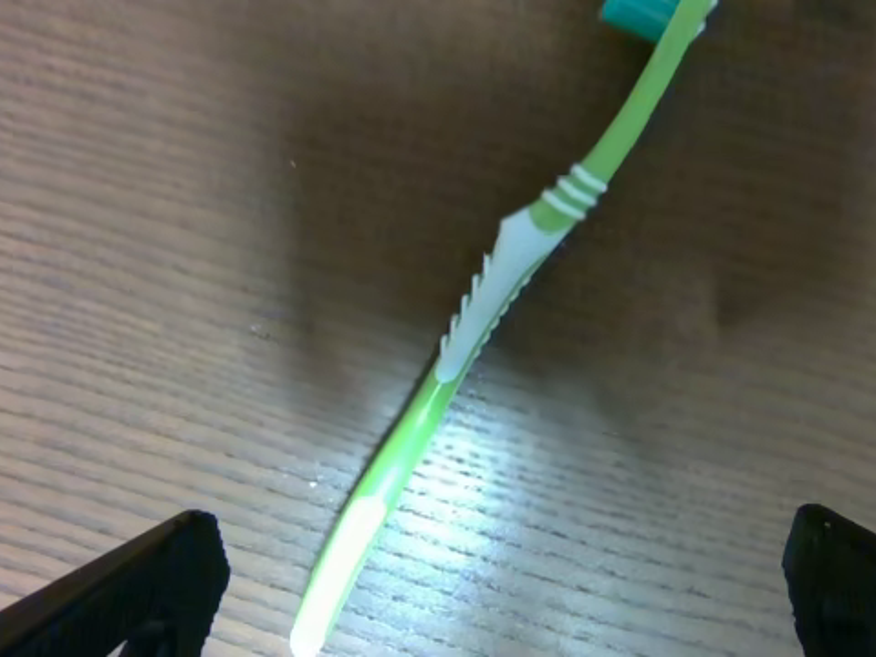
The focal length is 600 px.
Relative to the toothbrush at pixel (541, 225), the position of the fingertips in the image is lower.
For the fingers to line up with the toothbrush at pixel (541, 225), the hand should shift 11 mm right.
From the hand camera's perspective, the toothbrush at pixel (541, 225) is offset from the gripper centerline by 39 mm up.
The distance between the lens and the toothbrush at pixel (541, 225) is 117 mm.
